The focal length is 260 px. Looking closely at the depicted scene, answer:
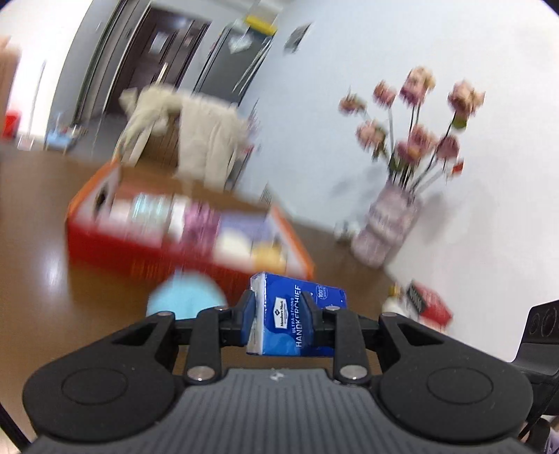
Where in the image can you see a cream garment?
[206, 140]

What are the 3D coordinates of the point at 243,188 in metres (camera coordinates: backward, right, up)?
(-1.936, -0.262, 0.337)

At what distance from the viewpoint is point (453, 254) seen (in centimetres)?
57.5

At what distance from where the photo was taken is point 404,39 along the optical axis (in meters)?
0.804

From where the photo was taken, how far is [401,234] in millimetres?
673

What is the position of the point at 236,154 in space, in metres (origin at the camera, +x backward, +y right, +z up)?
(-1.079, -0.181, 0.337)

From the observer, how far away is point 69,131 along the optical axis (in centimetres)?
201.4

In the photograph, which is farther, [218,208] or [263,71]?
[263,71]

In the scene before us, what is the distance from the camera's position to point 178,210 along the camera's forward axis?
15.13 inches

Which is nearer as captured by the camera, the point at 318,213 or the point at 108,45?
the point at 318,213

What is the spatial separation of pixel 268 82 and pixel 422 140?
6.521 ft

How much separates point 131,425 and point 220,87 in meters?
3.095

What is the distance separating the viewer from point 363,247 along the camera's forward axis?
0.724m

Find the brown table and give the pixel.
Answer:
[42,244]

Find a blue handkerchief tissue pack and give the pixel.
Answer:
[297,316]

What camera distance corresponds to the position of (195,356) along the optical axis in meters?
0.067

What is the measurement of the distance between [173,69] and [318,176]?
393.7 cm

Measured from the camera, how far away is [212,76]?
8.063 ft

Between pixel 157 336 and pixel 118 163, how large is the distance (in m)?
0.430

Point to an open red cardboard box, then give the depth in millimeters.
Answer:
(132, 255), 257 millimeters

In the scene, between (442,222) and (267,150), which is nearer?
(442,222)
